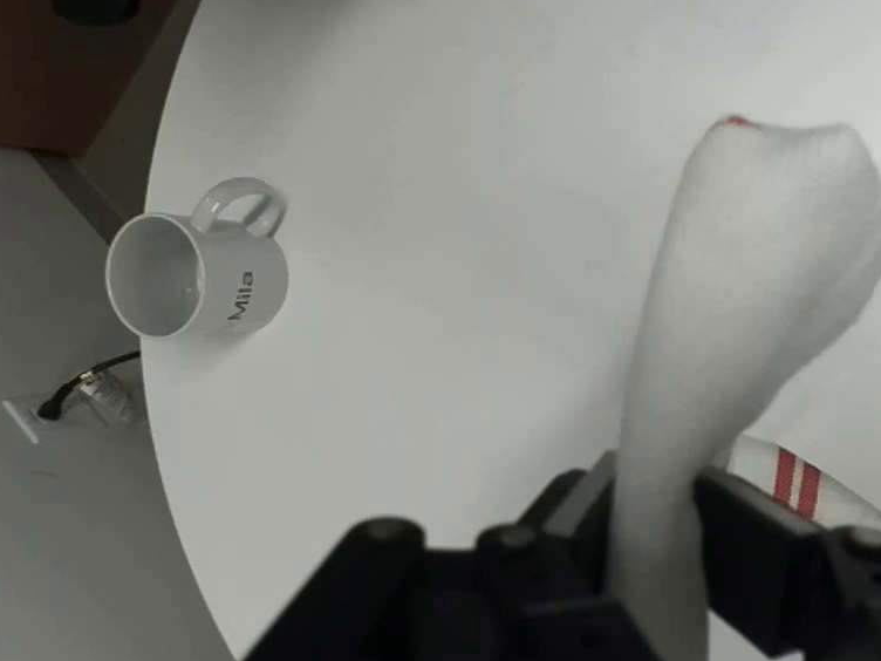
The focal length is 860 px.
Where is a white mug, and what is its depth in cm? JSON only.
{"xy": [234, 273], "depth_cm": 59.3}
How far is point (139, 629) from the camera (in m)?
1.001
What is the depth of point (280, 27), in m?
0.641
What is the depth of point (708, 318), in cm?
14.5
